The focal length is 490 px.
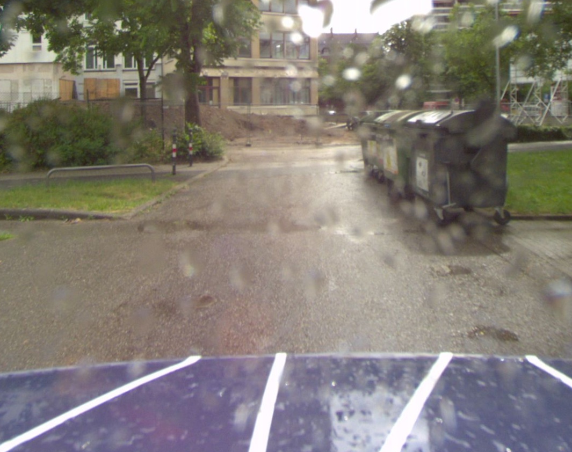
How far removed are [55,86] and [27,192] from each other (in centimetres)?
3767

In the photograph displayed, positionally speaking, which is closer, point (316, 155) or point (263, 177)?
point (263, 177)

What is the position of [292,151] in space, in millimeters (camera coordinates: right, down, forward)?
(276, -3213, 20728)

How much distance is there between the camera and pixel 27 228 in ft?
22.2

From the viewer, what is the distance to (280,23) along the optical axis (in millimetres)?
41308

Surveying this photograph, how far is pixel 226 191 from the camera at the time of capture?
9.96 metres

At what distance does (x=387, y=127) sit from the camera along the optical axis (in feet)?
26.9

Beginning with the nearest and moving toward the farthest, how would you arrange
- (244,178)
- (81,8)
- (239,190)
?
(239,190), (244,178), (81,8)

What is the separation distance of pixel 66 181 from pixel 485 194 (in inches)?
360

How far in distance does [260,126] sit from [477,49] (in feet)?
55.4

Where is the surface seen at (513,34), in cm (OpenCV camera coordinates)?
(829, -686, 1676)

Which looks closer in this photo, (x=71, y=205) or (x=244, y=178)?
(x=71, y=205)

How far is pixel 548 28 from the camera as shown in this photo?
15844 millimetres

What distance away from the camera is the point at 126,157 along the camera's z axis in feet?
44.8

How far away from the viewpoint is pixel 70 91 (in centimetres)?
4371

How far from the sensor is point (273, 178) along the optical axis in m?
11.7

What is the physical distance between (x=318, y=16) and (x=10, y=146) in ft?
119

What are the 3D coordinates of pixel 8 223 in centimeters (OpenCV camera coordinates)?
(-379, -7, 680)

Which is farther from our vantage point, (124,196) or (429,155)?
(124,196)

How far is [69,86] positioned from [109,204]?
41.2 m

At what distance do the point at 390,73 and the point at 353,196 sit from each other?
48761 millimetres

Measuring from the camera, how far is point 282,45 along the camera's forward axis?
4928 centimetres

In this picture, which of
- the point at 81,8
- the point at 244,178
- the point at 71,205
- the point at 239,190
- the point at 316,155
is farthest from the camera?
the point at 316,155
